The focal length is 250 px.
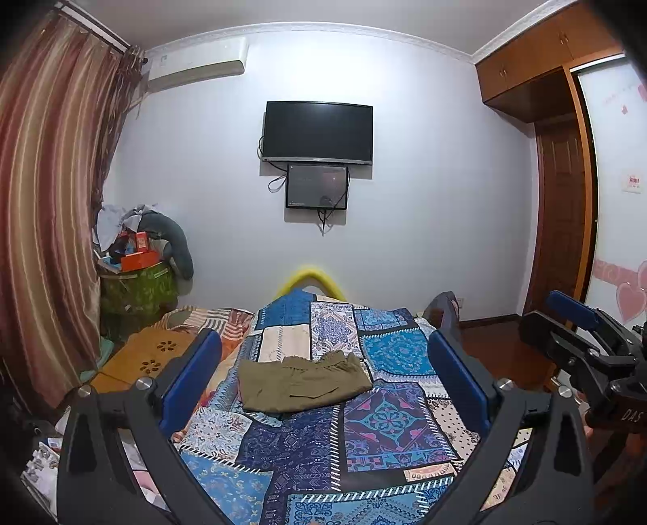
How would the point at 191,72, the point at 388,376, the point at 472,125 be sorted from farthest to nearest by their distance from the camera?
the point at 472,125 > the point at 191,72 > the point at 388,376

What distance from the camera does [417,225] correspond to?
169.5 cm

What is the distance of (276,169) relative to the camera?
1.55 metres

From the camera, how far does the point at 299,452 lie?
1.101ft

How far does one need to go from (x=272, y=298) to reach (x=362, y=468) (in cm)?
150.1

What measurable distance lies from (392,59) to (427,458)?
223.0 cm

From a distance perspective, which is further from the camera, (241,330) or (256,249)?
(256,249)

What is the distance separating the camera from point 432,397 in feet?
1.58

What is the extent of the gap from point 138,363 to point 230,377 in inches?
13.15

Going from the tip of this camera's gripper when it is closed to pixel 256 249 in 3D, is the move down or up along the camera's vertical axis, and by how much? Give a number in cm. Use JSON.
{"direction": "up", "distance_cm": 11.3}

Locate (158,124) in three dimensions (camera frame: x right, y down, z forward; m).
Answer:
(-1.287, -1.060, 1.387)

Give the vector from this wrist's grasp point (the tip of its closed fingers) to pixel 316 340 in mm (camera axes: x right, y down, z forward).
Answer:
(-29, 228, 665)

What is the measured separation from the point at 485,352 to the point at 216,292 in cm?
209.5

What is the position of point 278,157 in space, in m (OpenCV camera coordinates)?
(-0.299, -0.658, 1.472)

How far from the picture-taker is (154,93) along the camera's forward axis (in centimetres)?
131.7

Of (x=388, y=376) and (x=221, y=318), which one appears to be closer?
(x=388, y=376)

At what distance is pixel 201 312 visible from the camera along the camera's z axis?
107.2cm

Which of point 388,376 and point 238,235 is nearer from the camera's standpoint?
point 388,376

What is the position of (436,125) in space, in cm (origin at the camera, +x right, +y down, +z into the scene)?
(84.6, -102.6, 154.9)

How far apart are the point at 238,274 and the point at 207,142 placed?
974 millimetres

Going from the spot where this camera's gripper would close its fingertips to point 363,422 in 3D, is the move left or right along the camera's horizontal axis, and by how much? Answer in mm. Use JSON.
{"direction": "right", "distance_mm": 76}

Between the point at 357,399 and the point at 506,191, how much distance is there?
2158mm

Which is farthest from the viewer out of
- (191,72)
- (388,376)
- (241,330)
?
(191,72)

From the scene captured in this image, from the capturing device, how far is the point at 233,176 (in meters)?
1.53

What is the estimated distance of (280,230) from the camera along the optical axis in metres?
1.63

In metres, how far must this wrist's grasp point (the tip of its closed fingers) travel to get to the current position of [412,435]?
0.41

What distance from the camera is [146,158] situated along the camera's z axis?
1429 mm
